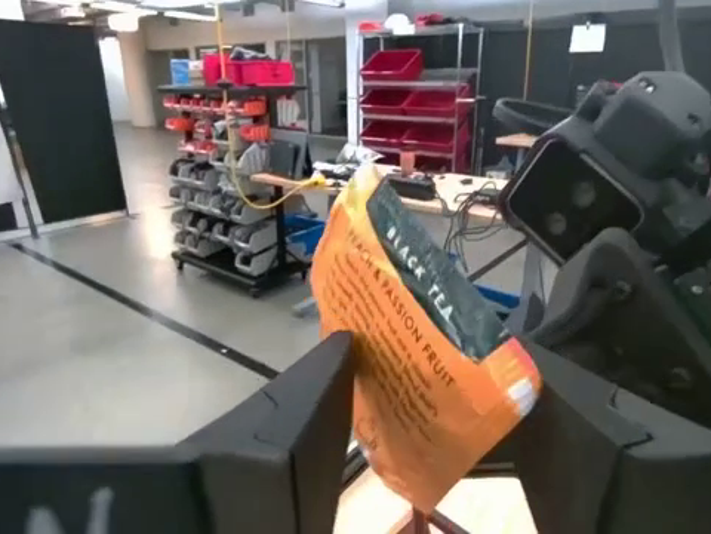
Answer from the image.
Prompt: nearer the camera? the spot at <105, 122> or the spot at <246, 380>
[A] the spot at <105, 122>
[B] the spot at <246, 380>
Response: [B] the spot at <246, 380>

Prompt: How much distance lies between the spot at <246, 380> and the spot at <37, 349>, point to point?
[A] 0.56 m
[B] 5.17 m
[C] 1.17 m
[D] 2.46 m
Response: [C] 1.17 m

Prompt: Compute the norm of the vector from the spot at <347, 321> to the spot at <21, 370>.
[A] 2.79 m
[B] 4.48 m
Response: [A] 2.79 m

